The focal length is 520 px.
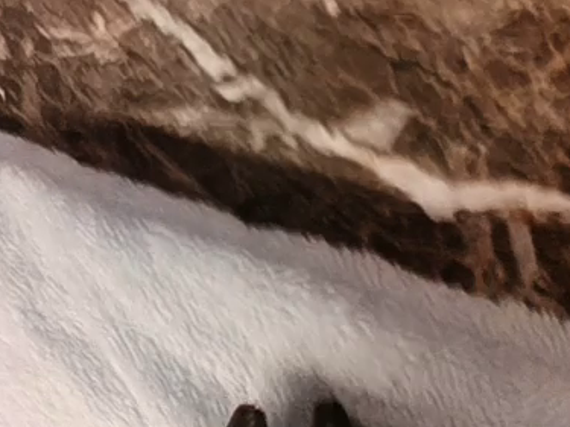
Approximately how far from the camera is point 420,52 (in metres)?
0.09

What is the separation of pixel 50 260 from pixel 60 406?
0.177ft

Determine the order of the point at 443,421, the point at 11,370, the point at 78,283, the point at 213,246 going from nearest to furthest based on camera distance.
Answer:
the point at 443,421 < the point at 213,246 < the point at 78,283 < the point at 11,370

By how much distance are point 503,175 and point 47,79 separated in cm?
13.3

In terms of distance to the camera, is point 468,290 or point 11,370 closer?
point 468,290

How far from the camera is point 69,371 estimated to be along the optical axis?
0.15m

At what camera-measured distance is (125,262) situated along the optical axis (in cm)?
12.9

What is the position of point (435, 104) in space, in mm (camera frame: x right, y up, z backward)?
(26, 19, -87)

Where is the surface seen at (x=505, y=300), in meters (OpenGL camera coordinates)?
(0.039, -0.016, -0.087)

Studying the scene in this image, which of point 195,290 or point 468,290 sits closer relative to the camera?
point 468,290

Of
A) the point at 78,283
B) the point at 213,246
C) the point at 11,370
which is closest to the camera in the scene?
the point at 213,246

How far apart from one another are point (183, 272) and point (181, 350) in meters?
0.02

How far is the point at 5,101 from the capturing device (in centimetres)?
16.5

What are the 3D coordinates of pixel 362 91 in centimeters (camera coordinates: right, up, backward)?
(1.4, 2.2, -9.4)

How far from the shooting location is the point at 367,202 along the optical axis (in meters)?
0.10

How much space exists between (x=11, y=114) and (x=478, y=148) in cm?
15.3

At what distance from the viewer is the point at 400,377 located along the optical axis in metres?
0.10

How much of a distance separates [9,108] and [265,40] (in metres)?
0.11

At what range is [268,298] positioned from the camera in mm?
109

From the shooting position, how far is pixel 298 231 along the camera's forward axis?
10.8cm

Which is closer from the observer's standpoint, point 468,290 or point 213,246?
point 468,290

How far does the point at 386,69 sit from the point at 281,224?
3.9 cm

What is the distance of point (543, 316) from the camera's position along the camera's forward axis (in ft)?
0.28
